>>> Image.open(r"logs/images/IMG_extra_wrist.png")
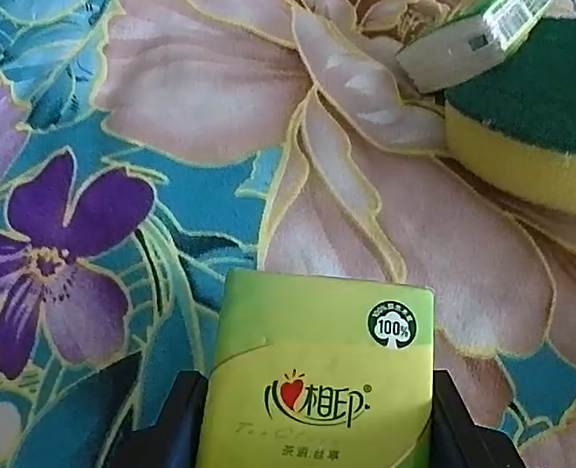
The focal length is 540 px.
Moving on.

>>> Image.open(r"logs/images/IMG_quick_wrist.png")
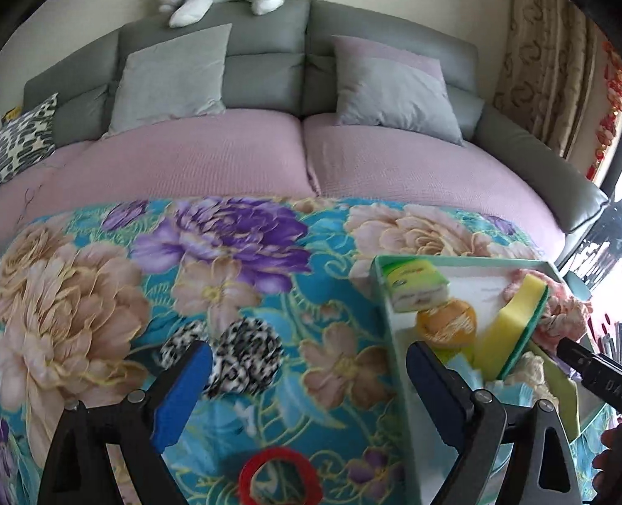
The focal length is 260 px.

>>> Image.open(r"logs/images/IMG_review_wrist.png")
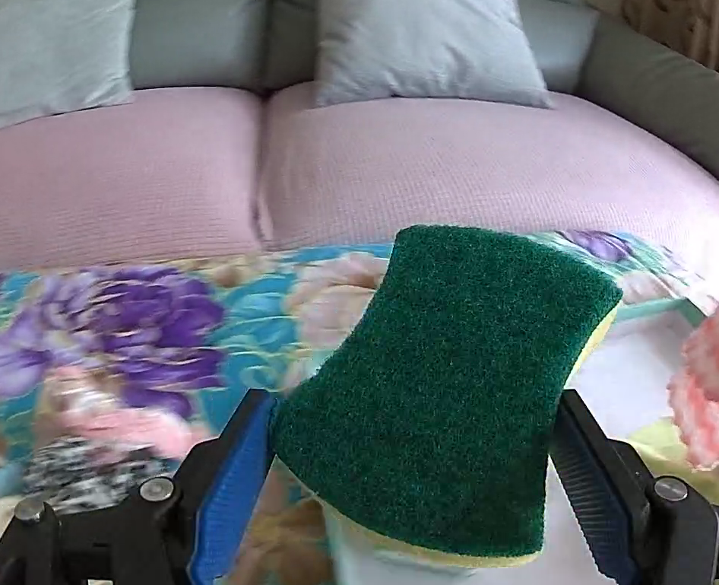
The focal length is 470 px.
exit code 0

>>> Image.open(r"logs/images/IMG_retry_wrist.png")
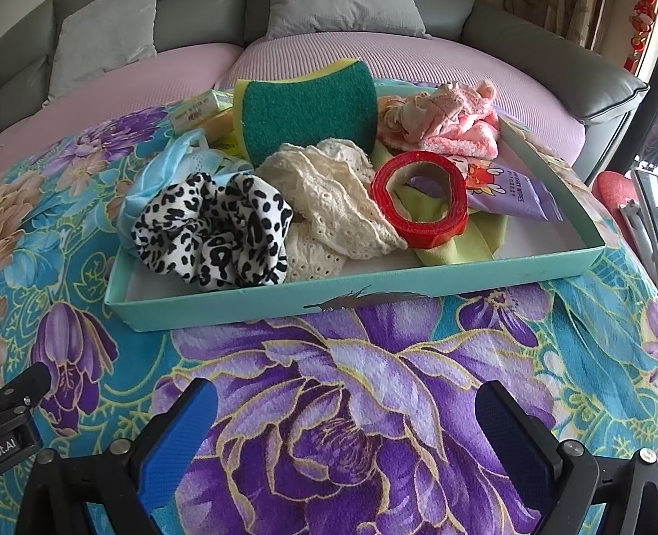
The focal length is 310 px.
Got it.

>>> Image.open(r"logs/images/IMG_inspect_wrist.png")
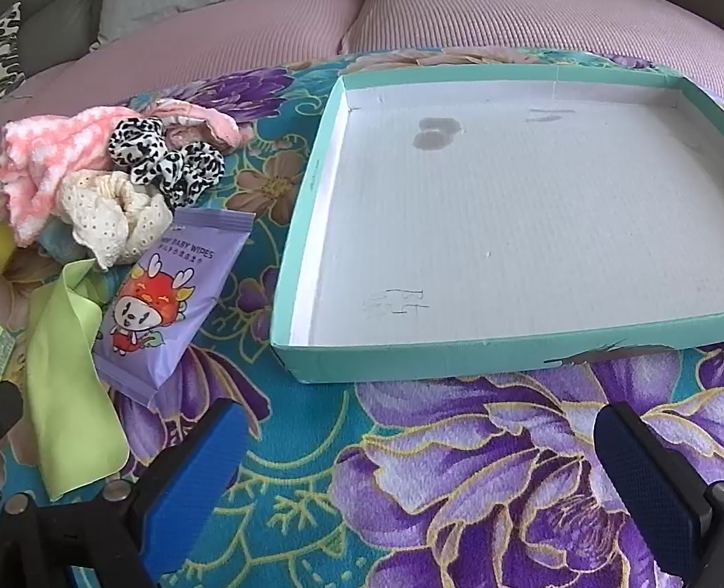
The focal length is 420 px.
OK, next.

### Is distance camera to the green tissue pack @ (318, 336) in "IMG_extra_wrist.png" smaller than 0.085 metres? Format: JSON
{"result": false}

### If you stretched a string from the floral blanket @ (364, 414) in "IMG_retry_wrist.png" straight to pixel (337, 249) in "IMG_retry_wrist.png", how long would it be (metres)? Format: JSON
{"result_m": 0.080}

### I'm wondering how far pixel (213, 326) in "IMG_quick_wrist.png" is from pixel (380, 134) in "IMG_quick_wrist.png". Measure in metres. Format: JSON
{"result_m": 0.587}

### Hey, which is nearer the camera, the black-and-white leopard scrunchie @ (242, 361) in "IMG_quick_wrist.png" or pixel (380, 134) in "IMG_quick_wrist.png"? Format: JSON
{"result": "black-and-white leopard scrunchie @ (242, 361) in \"IMG_quick_wrist.png\""}

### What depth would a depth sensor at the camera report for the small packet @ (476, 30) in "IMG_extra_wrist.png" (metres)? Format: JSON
{"result_m": 0.173}

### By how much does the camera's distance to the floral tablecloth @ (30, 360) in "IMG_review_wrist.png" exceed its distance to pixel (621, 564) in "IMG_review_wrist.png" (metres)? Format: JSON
{"result_m": 0.215}

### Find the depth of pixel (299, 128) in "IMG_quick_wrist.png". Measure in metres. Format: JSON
{"result_m": 0.705}

